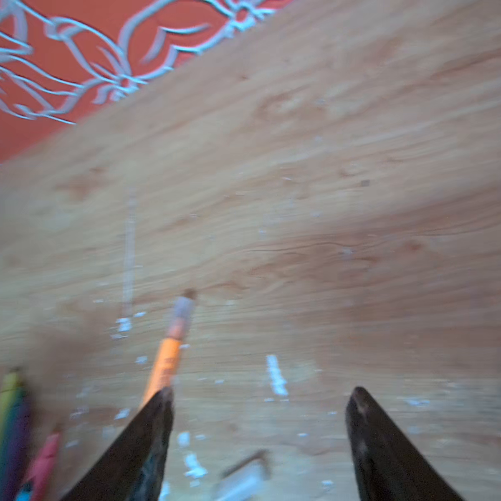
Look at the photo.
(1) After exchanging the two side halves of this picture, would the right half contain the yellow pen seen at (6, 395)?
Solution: yes
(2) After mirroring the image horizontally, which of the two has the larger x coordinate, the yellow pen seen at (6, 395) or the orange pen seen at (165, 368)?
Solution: the yellow pen
